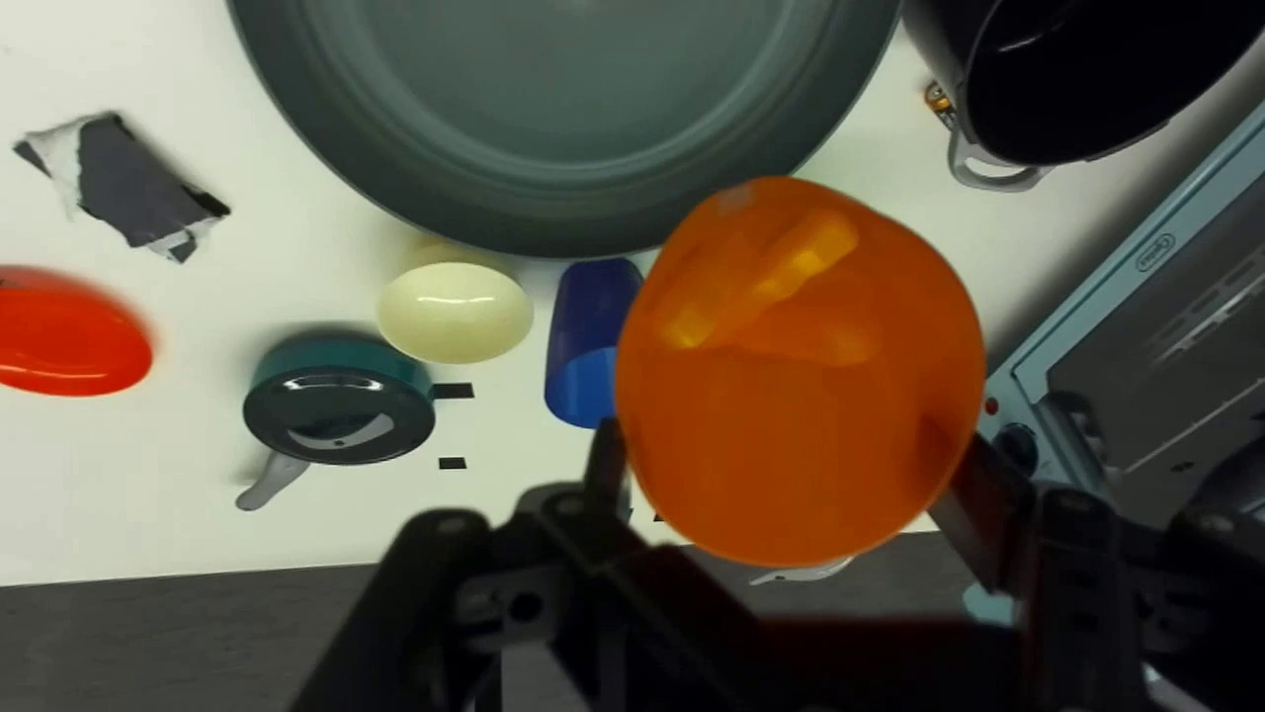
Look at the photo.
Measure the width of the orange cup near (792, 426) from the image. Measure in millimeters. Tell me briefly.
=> Width-wise, the orange cup near (792, 426) comes in at 73 millimeters.
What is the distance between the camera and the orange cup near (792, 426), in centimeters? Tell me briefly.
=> The camera is separated from the orange cup near (792, 426) by 16.3 centimeters.
